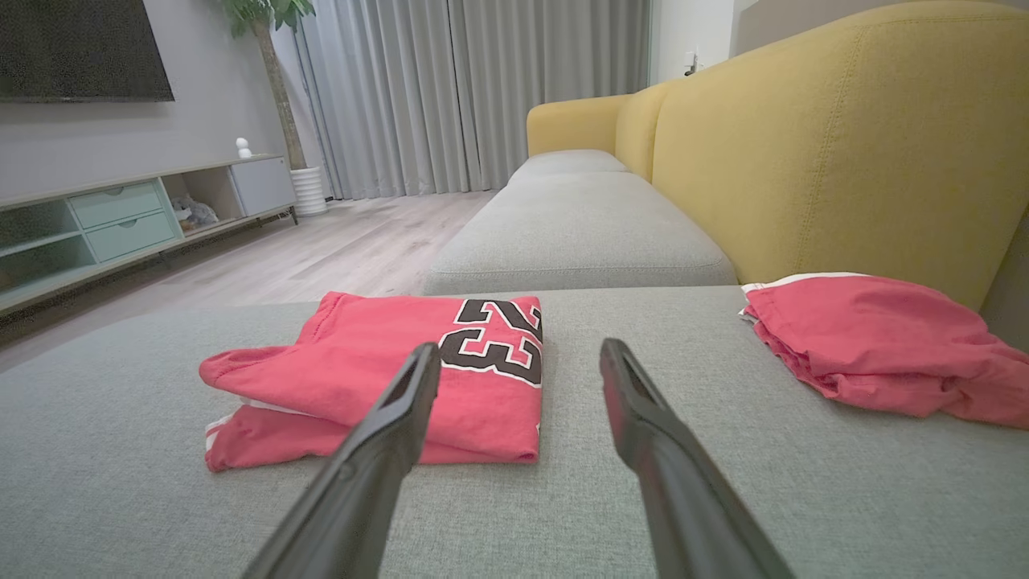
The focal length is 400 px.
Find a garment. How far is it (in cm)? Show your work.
Position in the image: (309, 384)
Edges: (208, 383), (541, 374)
Span in pixels = sqrt((541 - 208)^2 + (383 - 374)^2) = 333 px
Actual span: about 21.0 cm
Distance = focal length * actual span / span in pixels = 400 * 21.0 / 333 = 25.2 cm
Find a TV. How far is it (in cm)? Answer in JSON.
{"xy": [91, 39], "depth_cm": 174.1}
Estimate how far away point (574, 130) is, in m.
2.63
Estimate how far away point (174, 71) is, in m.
2.25
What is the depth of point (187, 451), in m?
0.26
